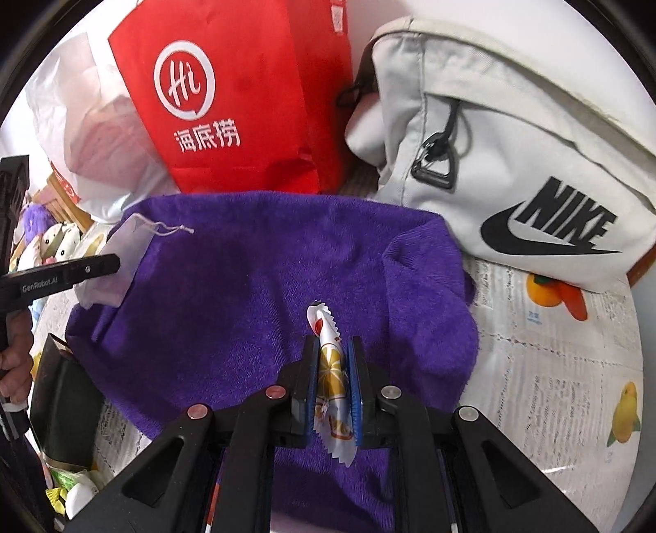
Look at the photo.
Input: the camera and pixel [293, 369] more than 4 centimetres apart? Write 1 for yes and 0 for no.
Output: 1
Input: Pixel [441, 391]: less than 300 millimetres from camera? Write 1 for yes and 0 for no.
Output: 1
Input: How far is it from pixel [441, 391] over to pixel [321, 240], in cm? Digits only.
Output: 14
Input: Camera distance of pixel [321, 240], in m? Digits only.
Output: 0.20
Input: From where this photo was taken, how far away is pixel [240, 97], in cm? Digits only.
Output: 15
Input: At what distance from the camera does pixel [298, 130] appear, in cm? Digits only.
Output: 17
